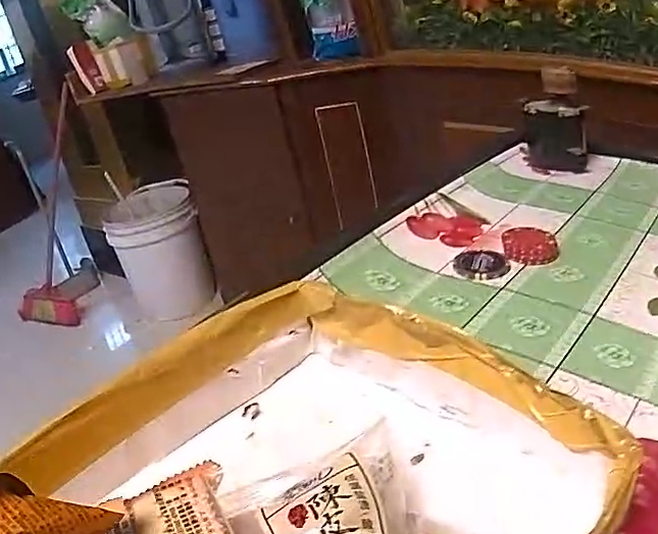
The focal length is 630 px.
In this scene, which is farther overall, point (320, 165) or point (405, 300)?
point (320, 165)

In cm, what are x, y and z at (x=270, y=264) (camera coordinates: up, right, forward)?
(0.6, -15.7, 172.3)

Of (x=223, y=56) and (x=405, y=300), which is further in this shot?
(x=223, y=56)

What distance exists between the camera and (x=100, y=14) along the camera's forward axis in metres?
1.74

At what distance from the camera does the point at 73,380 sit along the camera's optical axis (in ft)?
5.75

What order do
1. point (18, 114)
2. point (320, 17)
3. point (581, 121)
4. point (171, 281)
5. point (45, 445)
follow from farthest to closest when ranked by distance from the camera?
point (18, 114) > point (171, 281) > point (320, 17) > point (581, 121) > point (45, 445)

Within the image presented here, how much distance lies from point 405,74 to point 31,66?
1437mm

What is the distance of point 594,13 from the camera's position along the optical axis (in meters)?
1.11

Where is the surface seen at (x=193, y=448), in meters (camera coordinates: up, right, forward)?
(-0.083, -0.062, 0.273)

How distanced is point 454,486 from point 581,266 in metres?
0.21

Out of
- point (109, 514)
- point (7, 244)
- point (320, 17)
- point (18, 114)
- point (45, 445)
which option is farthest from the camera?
point (18, 114)

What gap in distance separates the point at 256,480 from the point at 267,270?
58.85 inches

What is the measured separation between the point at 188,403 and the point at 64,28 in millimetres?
1937

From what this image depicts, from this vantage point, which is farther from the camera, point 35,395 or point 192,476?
point 35,395

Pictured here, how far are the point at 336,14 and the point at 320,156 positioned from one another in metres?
0.35

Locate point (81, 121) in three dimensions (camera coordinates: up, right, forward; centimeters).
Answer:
(54.4, -81.8, 204.9)

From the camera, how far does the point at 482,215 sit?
465 millimetres

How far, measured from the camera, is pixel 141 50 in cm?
175.2

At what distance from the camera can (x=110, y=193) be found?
214.4 cm

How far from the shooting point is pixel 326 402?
0.29 m

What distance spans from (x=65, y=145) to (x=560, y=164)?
202.9 cm

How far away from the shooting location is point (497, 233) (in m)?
0.44

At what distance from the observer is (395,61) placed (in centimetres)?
135.5
